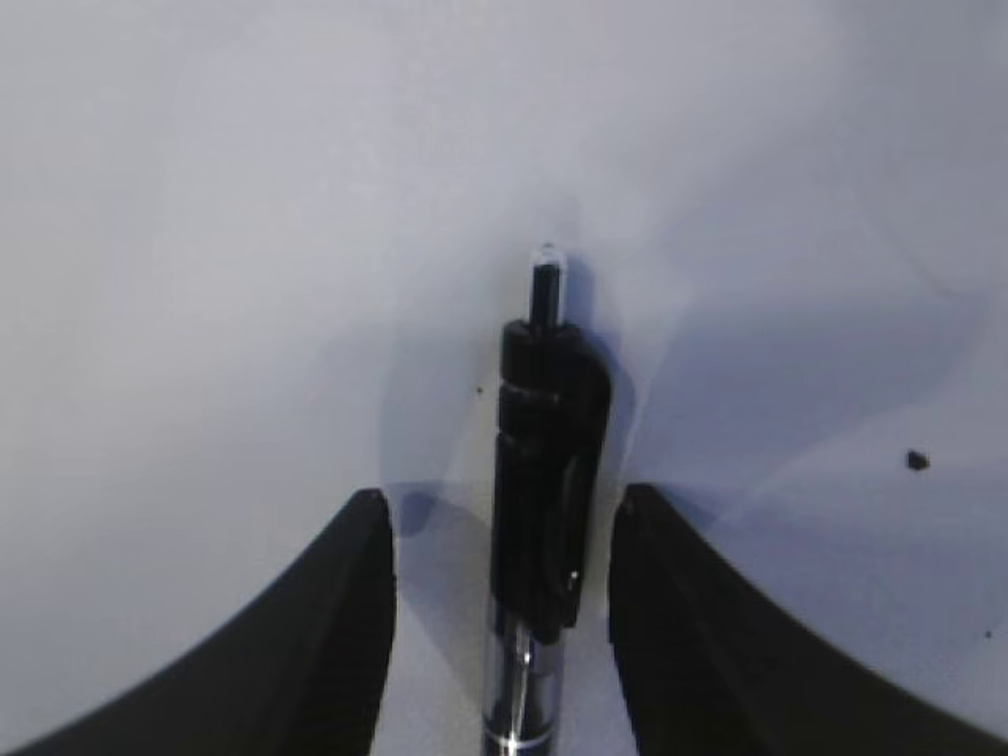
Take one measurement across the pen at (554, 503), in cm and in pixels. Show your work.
Real span ≈ 1.5 cm
Endpoints: (494, 500), (591, 505)
Span in pixels = sqrt((591 - 494)^2 + (505 - 500)^2) = 97 px
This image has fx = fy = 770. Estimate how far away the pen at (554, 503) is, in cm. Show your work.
Distance = focal length * real span / span in pixels = 770 * 1.5 / 97 = 11.9 cm
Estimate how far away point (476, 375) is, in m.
0.119
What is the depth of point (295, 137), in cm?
11.5
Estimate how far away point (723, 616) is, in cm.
8.1
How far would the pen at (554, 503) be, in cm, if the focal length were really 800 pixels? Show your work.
Distance = focal length * real span / span in pixels = 800 * 1.5 / 97 = 12.4 cm
